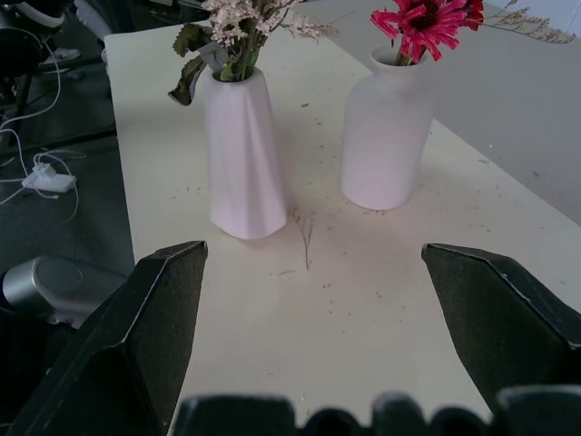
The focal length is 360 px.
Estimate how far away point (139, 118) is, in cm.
49.4
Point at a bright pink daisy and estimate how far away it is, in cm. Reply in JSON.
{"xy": [428, 23], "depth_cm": 22.5}
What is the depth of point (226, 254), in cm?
32.6
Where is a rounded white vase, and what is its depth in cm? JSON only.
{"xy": [390, 104], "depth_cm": 28.6}
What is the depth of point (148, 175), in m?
0.41
